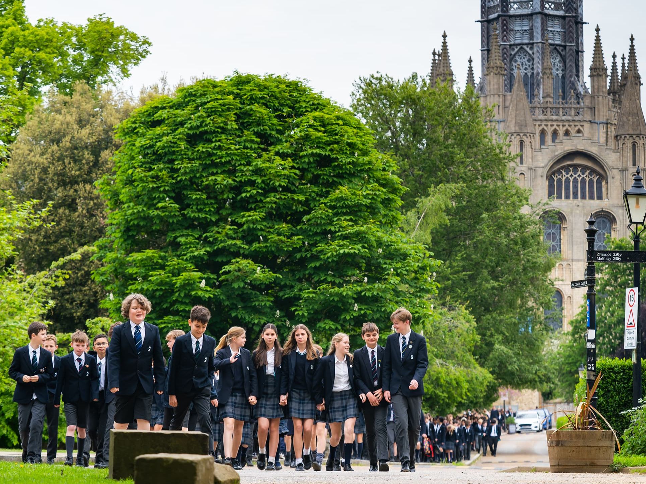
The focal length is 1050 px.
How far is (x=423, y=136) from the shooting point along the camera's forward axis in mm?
48025

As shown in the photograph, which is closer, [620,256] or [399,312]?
[399,312]

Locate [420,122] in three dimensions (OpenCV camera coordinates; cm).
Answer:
(450, -550, 4818)

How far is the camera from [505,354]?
146ft

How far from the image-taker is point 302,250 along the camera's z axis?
2682 centimetres

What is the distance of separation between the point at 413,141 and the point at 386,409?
3488cm

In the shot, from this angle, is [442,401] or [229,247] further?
[442,401]

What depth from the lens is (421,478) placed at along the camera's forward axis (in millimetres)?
12076

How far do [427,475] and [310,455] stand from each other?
2.32 metres

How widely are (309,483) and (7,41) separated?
31.5m

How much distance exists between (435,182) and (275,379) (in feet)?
112

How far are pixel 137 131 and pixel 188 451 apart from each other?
20.9 m

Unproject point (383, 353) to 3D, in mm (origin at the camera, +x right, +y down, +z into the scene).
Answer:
(800, 1469, 13791)

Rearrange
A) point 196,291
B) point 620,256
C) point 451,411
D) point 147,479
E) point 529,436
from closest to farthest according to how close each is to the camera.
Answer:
point 147,479 → point 620,256 → point 196,291 → point 451,411 → point 529,436

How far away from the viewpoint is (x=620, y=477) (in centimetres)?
1250

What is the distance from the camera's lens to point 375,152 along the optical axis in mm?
30098

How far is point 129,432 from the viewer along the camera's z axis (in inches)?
374

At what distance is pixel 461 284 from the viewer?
45.8 metres

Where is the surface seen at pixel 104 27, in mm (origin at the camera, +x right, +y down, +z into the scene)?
(-8630, -8458, 41153)

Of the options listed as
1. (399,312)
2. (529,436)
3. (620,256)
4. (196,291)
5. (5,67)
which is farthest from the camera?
(529,436)

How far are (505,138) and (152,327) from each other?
1852 inches

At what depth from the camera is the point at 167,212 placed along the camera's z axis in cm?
2644

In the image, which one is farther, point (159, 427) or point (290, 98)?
point (290, 98)
